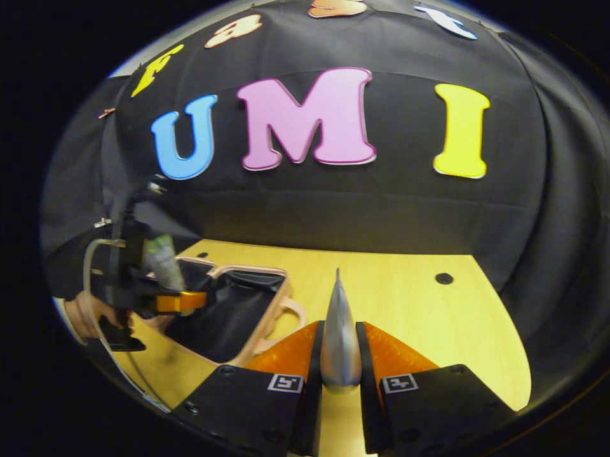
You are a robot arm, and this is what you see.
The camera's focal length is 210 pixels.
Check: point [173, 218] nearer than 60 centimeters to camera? no
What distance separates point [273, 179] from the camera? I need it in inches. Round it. Somewhere near 22 inches.
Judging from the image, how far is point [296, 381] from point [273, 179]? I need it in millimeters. It's about 558 millimeters.
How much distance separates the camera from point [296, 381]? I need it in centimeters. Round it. 6 centimeters.
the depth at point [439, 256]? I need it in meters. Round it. 0.55 meters or so.
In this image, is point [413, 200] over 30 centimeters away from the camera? yes
